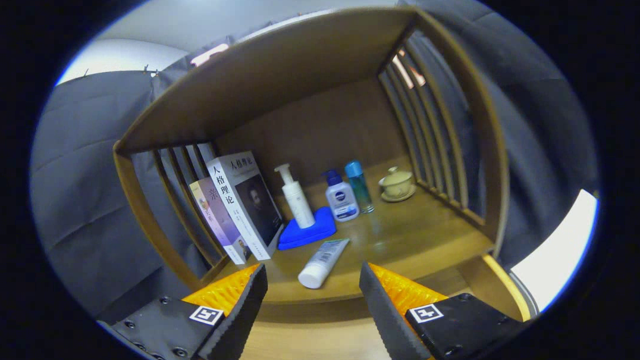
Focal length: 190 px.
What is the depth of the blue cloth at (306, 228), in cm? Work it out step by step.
Physical size ≈ 13.8 cm
Opposite edges: (279, 240), (333, 218)
Size in the image = √((333 - 279)² + (240 - 218)²) = 58 px
Depth = focal length × physical size / size in the image = 190 × 13.8 / 58 = 45.2 cm
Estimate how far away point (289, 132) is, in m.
0.52
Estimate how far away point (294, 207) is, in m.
0.47
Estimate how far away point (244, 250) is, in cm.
42.2
